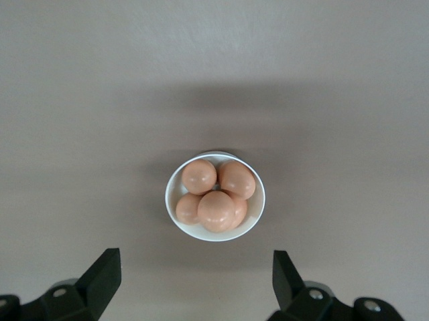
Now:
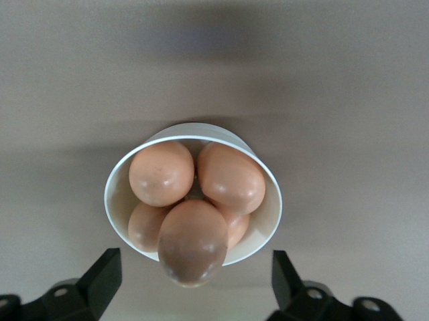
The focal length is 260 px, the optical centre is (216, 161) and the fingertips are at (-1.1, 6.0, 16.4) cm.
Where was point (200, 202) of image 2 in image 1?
[219, 191]
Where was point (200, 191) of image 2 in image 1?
[219, 187]
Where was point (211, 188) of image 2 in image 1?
[226, 184]
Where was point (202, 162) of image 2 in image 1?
[221, 171]
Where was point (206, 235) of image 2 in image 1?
[223, 206]
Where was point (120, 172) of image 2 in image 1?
[177, 175]
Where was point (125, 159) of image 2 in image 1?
[181, 167]
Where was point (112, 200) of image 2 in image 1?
[170, 192]
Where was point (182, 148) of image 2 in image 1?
[210, 164]
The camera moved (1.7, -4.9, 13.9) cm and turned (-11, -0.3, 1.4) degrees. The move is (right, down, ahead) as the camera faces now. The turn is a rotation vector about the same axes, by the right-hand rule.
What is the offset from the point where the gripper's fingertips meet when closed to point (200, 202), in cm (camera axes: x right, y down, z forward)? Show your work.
In image 1: (219, 191)
Lens distortion: small
With the camera's turn undone = (219, 191) rotated by (11, 0.3, -1.4) degrees = (220, 141)
Shift in y = 141 − 202 = -61 px
Pixels from centre = 141 − 161 = -20 px
Depth = (focal length × move down − pixels from centre × move ahead) / shift = (260 × (-4.9) − (-20) × 13.9) / (-61) = (-1274 − (-278)) / (-61) = -996 / (-61) = 16.3 cm
Right of the camera = (x − centre x) × depth / focal length = (200 − 216) × 16.3 / 260 = -1.0 cm
Down from the camera = (y − centre y) × depth / focal length = (202 − 161) × 16.3 / 260 = 2.6 cm
Offset = (right, down, depth) − fingertips = (-1.0, 2.6, 16.3) − (-1.1, 6.0, 16.4) = (0.1, -3.4, -0.1) cm
Would closing now pinch that exact spot? no
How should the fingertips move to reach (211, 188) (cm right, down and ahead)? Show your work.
In image 1: (226, 184)
Lens distortion: small
With the camera's turn undone = (226, 184) rotated by (11, 0.3, -1.4) degrees = (227, 134)
Shift in y = 134 − 188 = -54 px
Pixels from centre = 134 − 161 = -27 px
Depth = (focal length × move down − pixels from centre × move ahead) / shift = (260 × (-4.9) − (-27) × 13.9) / (-54) = (-1274 − (-375.3)) / (-54) = -898.7 / (-54) = 16.6 cm
Right of the camera = (x − centre x) × depth / focal length = (211 − 216) × 16.6 / 260 = -0.3 cm
Down from the camera = (y − centre y) × depth / focal length = (188 − 161) × 16.6 / 260 = 1.7 cm
Offset = (right, down, depth) − fingertips = (-0.3, 1.7, 16.6) − (-1.1, 6.0, 16.4) = (0.8, -4.3, 0.2) cm
Would closing now pinch that exact spot? no
